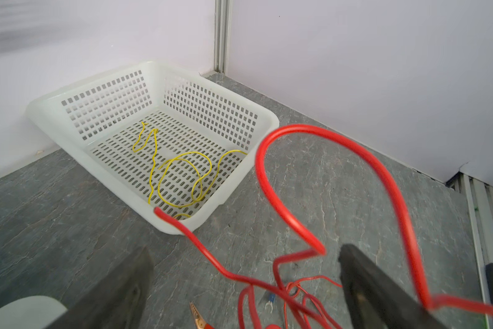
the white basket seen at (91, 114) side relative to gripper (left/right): left
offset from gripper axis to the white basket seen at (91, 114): left by 0.29 m, then down by 0.05 m
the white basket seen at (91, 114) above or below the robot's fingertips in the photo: above
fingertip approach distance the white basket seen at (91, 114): 0.32 m
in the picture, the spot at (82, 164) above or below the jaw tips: above
